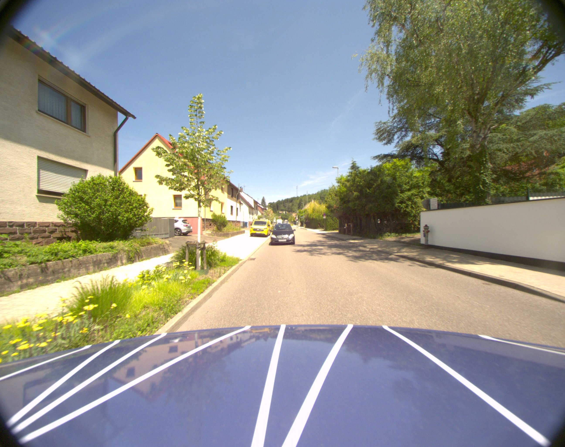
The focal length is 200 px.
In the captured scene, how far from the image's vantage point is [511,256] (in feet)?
19.7

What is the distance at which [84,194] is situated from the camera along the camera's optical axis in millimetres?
6702

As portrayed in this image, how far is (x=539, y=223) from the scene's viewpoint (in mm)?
5331

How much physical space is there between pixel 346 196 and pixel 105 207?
15.1 meters

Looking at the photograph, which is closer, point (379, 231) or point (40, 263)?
point (40, 263)

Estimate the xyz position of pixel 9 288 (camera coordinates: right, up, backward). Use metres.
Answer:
(-5.59, -1.28, -4.05)

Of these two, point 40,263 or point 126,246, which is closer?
point 40,263

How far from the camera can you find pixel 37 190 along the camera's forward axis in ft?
22.5

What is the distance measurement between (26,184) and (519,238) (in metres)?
15.4

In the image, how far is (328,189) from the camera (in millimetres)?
24923

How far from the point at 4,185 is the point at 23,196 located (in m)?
0.53

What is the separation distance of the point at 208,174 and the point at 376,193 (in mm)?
12429

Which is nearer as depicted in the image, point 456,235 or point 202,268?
point 202,268

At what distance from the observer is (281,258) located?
31.3 feet

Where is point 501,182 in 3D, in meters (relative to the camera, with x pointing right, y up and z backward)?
(15.49, 3.07, -14.10)

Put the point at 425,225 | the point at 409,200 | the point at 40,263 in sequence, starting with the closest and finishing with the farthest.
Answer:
the point at 40,263 < the point at 425,225 < the point at 409,200

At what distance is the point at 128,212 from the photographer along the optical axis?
8076 mm

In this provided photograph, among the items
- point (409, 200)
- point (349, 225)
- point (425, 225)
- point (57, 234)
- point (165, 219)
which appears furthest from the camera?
point (349, 225)

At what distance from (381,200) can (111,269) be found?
14.9m

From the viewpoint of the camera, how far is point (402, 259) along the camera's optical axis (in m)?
8.11

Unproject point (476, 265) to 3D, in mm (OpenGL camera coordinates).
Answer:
(6347, -1307, -6539)

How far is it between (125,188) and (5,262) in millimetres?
4630

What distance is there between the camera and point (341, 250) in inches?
465
